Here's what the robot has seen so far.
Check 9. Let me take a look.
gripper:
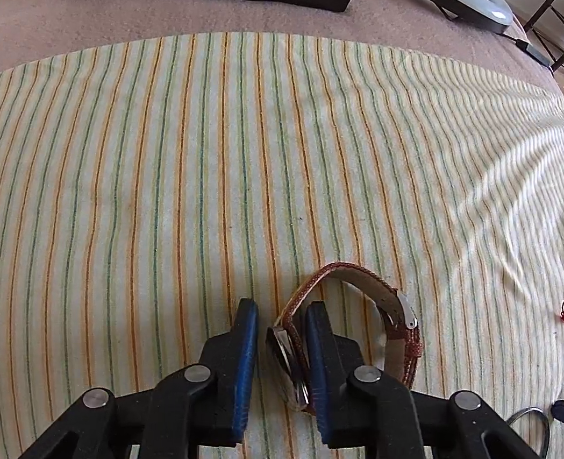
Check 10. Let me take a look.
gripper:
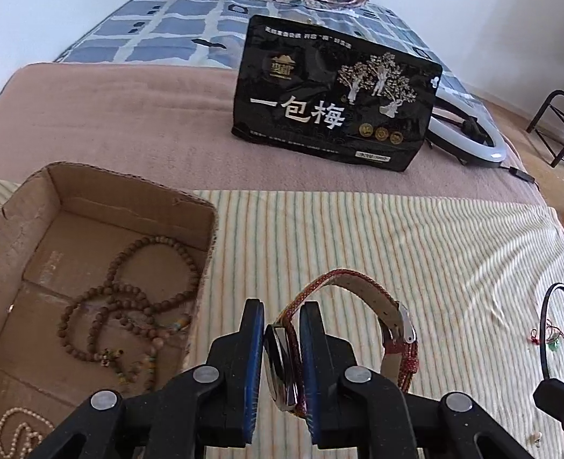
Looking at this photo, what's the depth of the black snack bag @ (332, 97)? 36 cm
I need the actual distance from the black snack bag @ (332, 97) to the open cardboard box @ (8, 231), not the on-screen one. 36 cm
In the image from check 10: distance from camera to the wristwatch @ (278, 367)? 11 cm
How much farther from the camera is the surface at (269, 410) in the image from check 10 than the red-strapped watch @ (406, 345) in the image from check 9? 10 cm
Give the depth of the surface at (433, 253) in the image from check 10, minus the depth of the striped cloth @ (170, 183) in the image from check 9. 20 cm
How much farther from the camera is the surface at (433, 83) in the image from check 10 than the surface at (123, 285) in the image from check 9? 23 cm
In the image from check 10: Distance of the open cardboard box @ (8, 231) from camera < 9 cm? no
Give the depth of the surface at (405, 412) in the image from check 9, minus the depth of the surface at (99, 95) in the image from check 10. -33 cm
